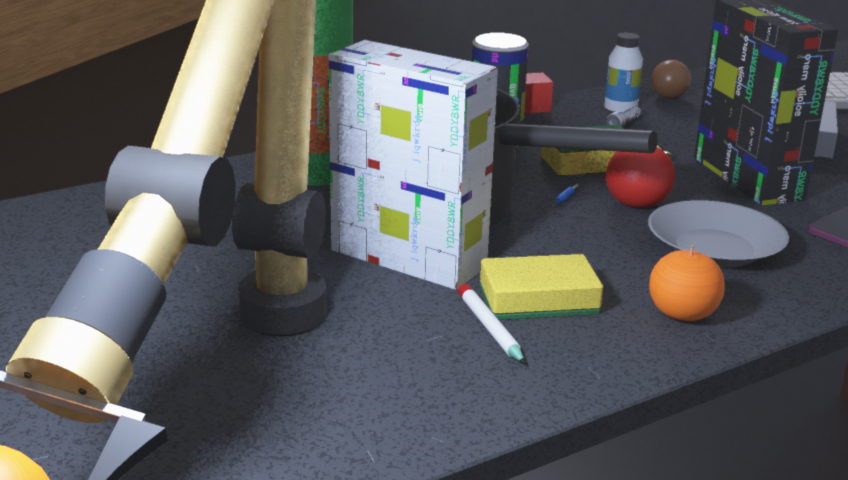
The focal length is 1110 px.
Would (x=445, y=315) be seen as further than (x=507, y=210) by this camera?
No

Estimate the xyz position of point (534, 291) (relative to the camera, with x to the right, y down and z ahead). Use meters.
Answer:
(0.101, 0.047, 1.016)

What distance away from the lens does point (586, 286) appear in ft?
3.356

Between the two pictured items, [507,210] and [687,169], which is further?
[687,169]

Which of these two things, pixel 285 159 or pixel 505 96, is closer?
pixel 285 159

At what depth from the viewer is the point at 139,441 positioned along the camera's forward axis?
2.029 feet

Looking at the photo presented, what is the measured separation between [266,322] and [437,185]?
0.671 feet

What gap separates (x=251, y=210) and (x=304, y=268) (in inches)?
2.97

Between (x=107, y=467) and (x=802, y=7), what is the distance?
5444mm

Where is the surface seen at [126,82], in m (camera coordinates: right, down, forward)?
(-1.124, -0.595, 4.200)

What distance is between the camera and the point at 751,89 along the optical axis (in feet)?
4.151

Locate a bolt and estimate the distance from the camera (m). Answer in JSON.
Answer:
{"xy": [623, 117], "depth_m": 1.473}

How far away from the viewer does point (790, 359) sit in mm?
1007

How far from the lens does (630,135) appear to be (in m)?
1.072

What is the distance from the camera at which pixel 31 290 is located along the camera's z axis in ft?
3.460

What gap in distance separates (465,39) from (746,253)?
3793 mm

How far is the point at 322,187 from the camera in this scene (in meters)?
1.291

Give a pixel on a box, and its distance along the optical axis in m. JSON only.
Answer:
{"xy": [411, 160], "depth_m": 1.046}

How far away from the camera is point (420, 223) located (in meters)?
1.068
